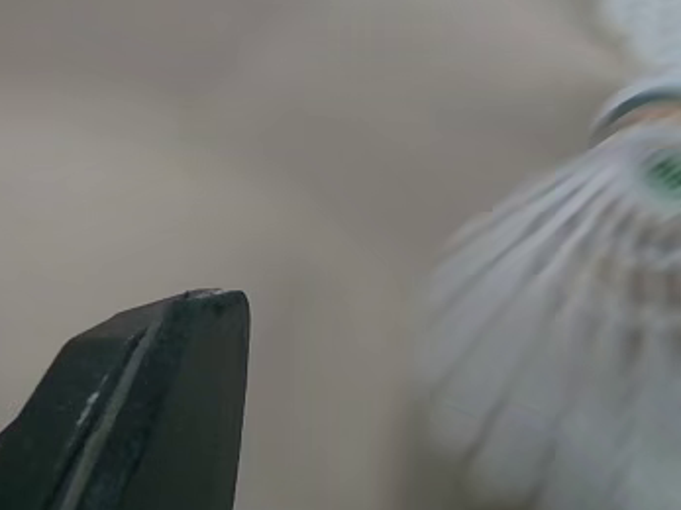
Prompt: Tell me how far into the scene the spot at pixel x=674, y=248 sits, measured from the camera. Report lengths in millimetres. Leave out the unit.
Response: 141

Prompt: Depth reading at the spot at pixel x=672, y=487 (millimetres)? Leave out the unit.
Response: 112

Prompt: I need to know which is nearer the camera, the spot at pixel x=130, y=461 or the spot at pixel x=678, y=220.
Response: spot at pixel x=130, y=461

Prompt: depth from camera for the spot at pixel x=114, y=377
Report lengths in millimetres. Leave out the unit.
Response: 72

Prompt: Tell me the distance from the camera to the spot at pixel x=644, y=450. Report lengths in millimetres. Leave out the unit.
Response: 118

